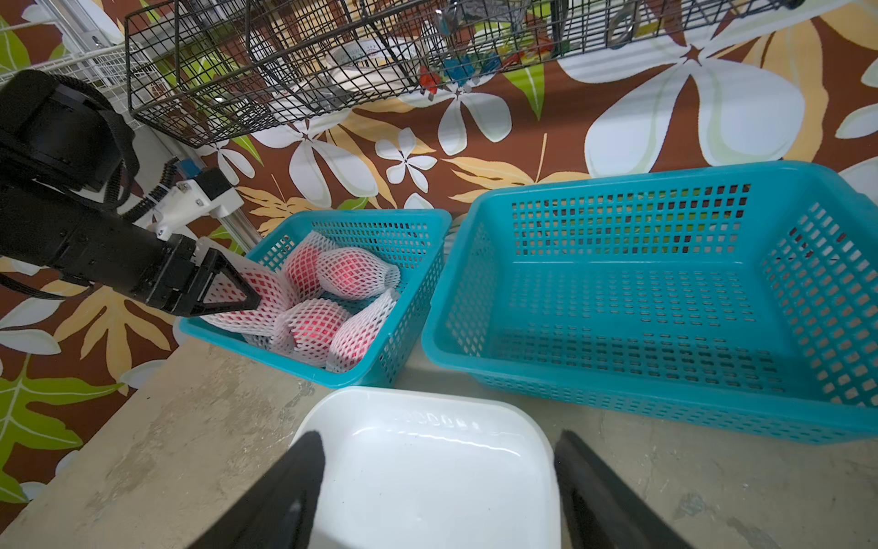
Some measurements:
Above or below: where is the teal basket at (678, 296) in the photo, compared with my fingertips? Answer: above
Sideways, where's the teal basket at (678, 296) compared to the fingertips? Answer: right by 27.6 cm
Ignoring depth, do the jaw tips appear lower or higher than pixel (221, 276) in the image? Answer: lower
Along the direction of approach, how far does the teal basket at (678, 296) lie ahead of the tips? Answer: 24.7 cm
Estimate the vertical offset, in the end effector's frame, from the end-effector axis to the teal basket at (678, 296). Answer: down by 9.3 cm
